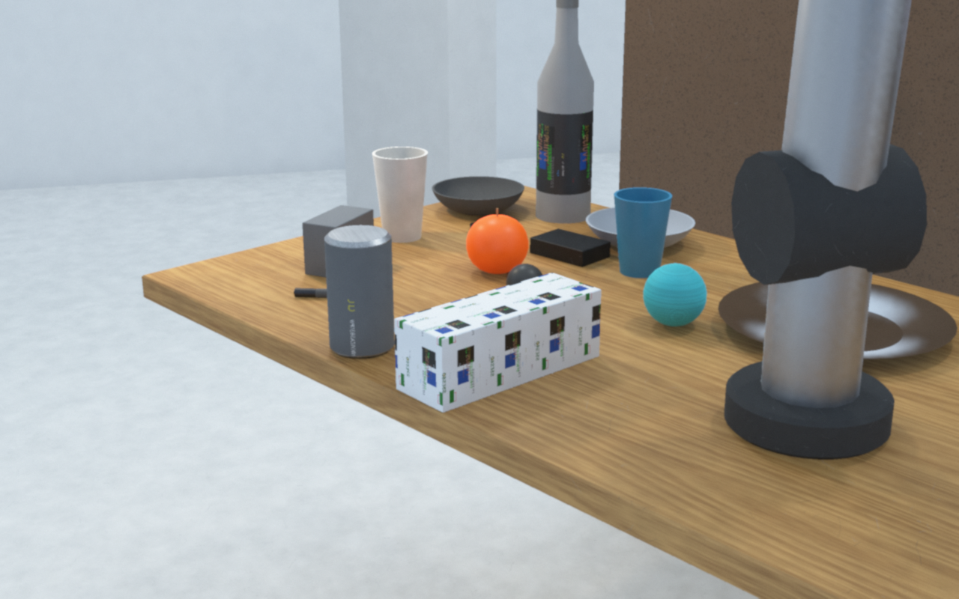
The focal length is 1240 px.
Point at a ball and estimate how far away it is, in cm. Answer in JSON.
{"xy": [674, 294], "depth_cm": 127.6}
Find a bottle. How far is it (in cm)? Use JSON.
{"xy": [564, 126], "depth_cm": 163.6}
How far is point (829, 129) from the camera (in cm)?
95.6
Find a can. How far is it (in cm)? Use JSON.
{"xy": [359, 291], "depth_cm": 120.5}
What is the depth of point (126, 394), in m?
2.738
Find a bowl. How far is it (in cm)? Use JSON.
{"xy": [478, 191], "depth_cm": 178.8}
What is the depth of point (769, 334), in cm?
105.1
